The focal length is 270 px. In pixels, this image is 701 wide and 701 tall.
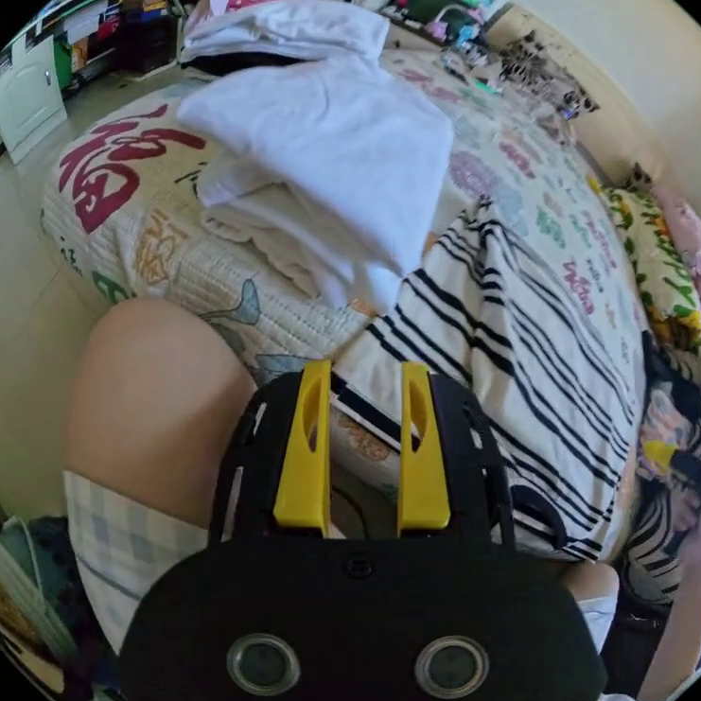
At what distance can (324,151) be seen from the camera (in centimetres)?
12.1

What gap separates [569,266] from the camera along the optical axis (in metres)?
0.382

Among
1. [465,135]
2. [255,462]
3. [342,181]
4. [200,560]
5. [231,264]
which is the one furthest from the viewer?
[465,135]

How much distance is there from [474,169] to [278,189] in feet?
1.268

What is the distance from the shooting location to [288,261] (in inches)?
7.96

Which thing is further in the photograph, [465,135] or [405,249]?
[465,135]

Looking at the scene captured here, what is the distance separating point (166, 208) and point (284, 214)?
0.157 meters

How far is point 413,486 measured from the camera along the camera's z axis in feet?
0.217

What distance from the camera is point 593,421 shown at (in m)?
0.283

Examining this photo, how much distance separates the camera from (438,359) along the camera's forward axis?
230mm

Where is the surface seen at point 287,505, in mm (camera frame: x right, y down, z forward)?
(-17, 41, 63)

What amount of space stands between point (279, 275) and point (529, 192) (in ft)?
1.775

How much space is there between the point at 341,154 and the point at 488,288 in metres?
0.206

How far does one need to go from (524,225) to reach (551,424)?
32.3 cm

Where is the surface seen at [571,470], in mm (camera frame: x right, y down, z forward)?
(294, 160, 256)

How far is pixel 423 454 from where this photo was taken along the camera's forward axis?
75 millimetres

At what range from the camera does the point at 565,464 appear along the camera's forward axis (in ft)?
0.833

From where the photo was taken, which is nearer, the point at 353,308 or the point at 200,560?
the point at 200,560

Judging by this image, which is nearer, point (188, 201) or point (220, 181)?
point (220, 181)

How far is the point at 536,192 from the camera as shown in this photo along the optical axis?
430 mm

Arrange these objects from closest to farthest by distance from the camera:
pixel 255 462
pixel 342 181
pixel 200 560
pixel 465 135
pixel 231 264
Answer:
pixel 200 560 < pixel 255 462 < pixel 342 181 < pixel 231 264 < pixel 465 135

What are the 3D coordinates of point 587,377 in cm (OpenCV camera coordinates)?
(34.8, 3.8, 29.3)

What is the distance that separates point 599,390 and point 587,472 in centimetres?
12.8
